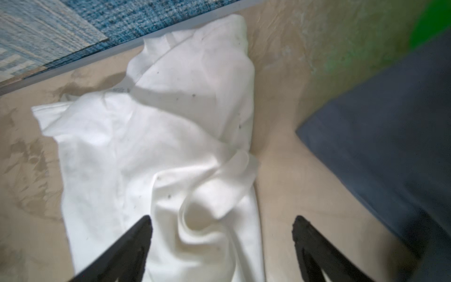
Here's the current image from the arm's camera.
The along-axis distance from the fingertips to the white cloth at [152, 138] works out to 7 cm.
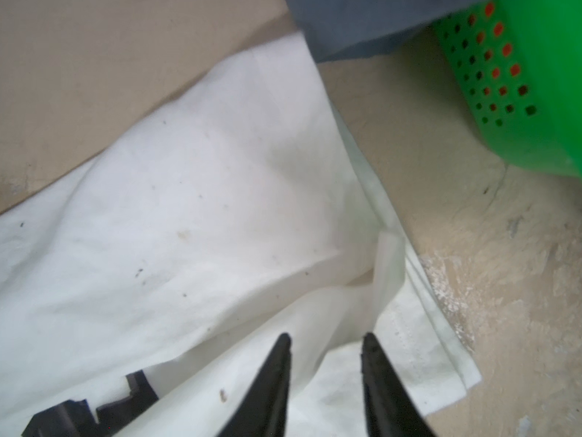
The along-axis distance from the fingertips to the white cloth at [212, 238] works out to 6 cm.
